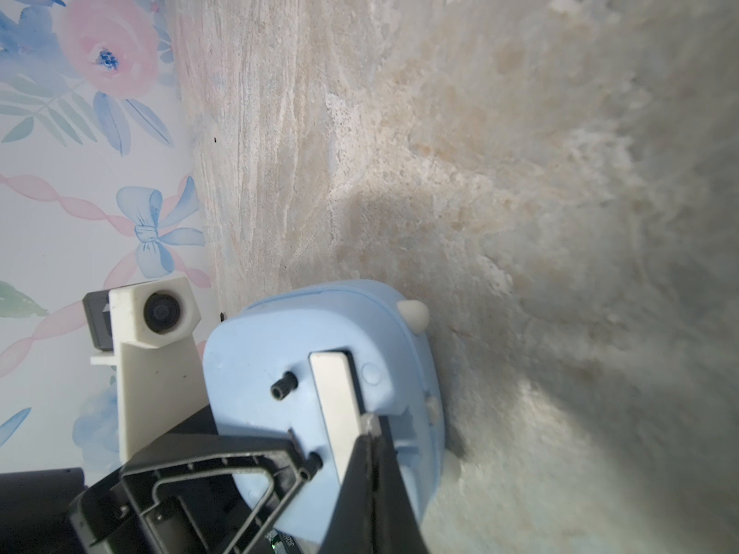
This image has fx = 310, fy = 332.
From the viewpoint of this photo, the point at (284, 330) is 10.9 cm away.
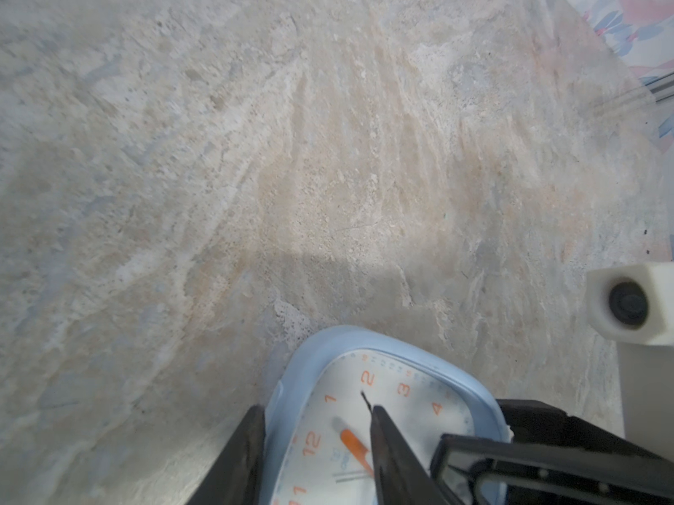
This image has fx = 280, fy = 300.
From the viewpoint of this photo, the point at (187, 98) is 11.9 cm away.
